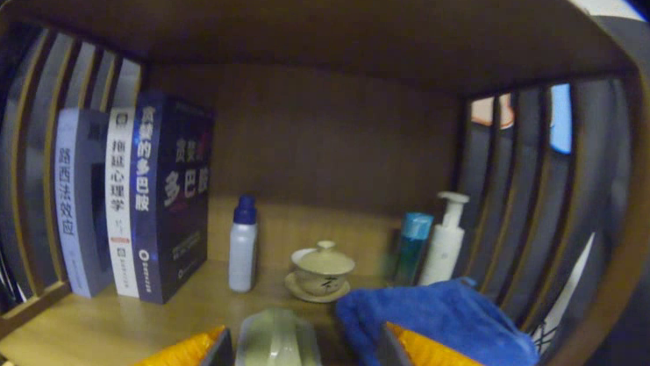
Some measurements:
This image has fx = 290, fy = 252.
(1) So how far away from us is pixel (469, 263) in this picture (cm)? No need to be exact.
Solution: 35 cm
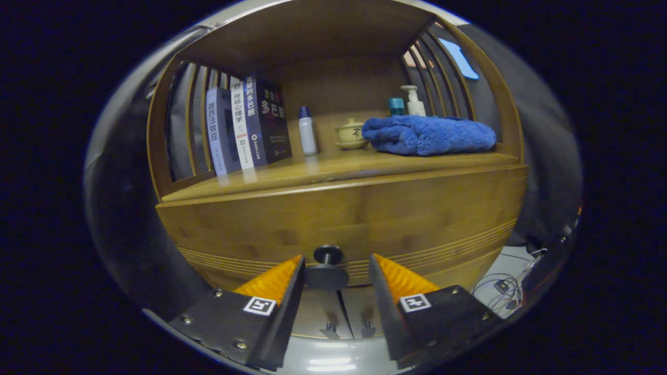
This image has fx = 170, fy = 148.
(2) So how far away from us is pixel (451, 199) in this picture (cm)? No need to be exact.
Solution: 13 cm
